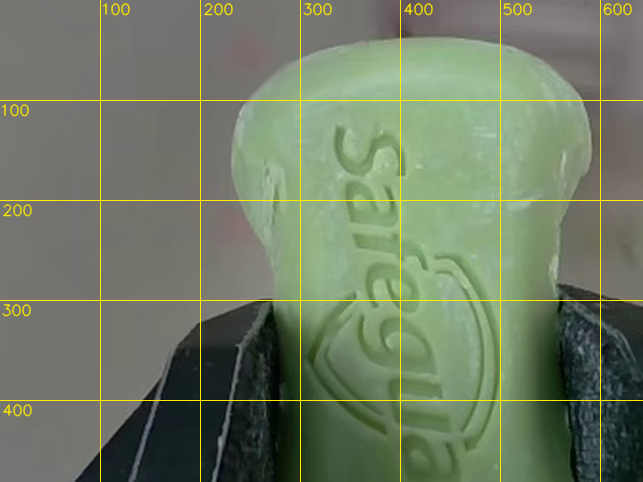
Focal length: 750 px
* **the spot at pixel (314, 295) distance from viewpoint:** 9.0 cm
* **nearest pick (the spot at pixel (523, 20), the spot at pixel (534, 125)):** the spot at pixel (534, 125)
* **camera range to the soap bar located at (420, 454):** 8.1 cm
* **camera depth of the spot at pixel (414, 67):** 9.4 cm
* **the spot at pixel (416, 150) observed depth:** 9.1 cm
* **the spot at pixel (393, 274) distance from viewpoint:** 8.8 cm
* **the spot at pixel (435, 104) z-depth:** 9.1 cm
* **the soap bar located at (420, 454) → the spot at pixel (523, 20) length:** 9.2 cm
